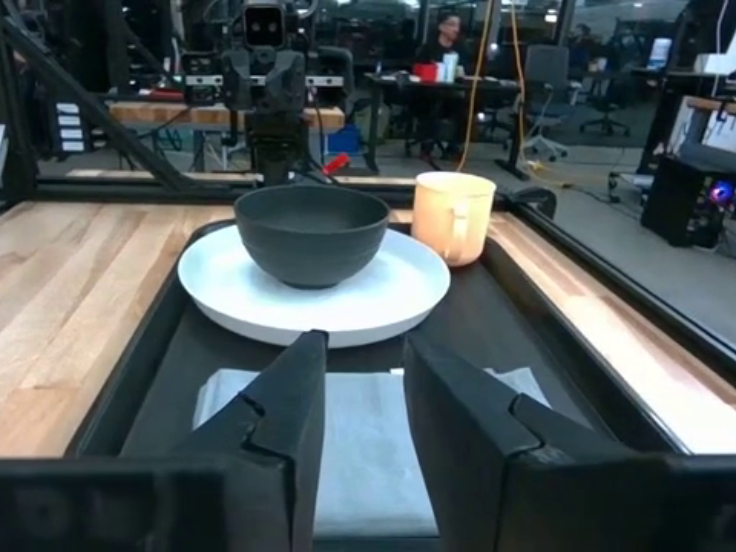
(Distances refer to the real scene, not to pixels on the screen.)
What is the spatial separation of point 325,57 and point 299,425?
0.549m

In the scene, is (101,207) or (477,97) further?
(477,97)

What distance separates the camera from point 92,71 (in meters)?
1.738

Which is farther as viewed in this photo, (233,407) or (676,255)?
(676,255)

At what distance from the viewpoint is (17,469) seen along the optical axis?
34mm

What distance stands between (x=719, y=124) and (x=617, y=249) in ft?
3.822

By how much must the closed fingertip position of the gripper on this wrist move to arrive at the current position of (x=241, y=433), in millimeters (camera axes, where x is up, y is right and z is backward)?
(-2, -18, 46)

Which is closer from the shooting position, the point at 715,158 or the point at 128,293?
the point at 128,293

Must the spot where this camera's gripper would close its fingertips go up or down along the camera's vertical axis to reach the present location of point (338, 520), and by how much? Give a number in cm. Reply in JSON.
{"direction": "down", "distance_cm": 10.7}

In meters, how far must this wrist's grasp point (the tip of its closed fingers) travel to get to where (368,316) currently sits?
0.332

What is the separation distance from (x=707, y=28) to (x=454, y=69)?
1.725m

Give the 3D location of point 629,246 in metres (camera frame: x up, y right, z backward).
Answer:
(0.191, 1.658, -3.318)

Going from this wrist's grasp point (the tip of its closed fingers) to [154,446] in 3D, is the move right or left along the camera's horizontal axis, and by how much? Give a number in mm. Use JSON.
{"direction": "left", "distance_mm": 132}

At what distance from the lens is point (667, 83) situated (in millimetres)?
3699

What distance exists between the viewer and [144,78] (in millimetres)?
1796

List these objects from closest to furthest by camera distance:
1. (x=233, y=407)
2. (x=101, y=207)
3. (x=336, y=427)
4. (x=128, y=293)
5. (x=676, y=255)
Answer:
(x=233, y=407), (x=336, y=427), (x=128, y=293), (x=101, y=207), (x=676, y=255)

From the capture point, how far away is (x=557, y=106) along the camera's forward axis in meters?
4.331

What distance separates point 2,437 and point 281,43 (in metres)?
0.446

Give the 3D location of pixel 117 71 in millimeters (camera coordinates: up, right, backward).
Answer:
(741, -907, -1725)

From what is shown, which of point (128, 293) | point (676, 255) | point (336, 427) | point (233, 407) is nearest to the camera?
point (233, 407)

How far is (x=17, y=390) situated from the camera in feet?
1.064

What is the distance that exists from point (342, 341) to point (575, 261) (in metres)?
0.365

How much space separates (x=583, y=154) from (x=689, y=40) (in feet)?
4.333

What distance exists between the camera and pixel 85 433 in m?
0.269

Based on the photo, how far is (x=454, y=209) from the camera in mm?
534

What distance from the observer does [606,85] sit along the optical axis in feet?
14.080

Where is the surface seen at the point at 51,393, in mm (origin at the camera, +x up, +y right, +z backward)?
(-81, -219, -327)
